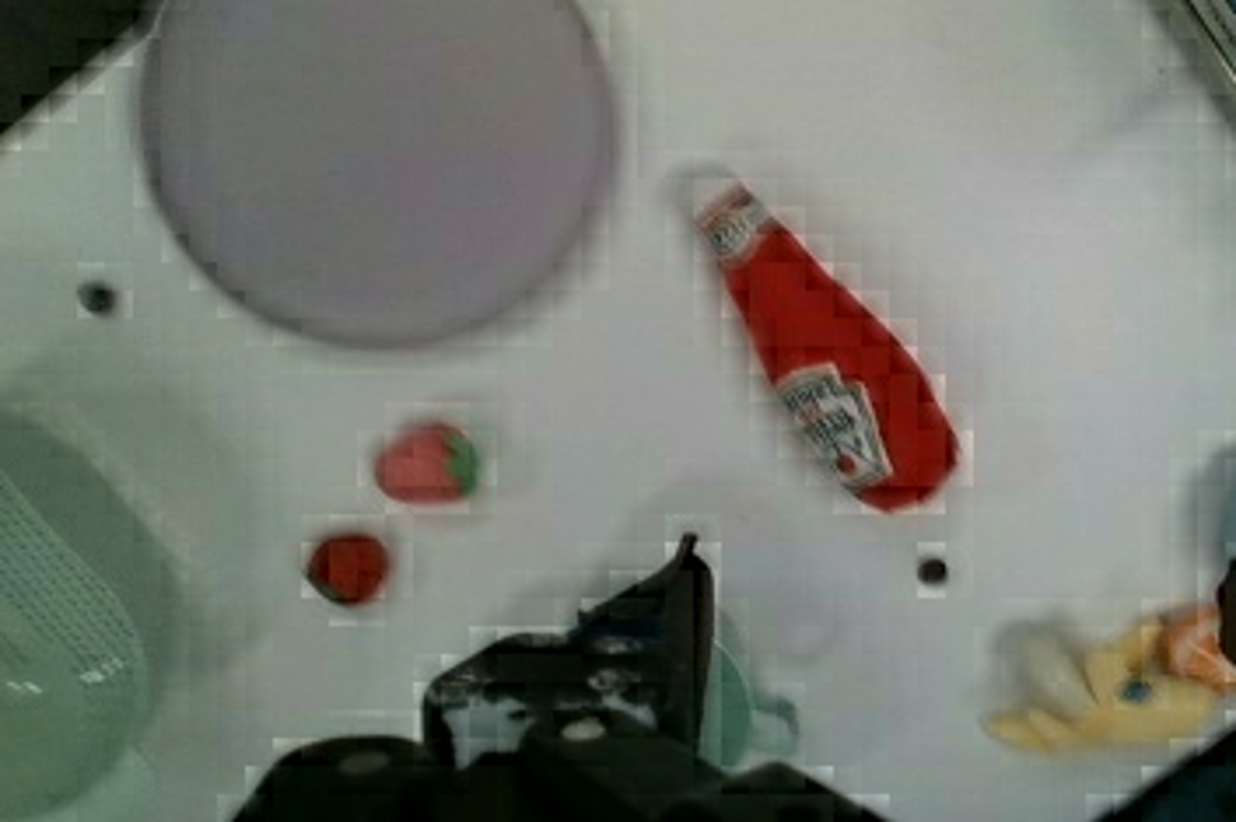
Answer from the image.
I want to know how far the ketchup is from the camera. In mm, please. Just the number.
500
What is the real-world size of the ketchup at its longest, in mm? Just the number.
171
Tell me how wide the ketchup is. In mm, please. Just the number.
54
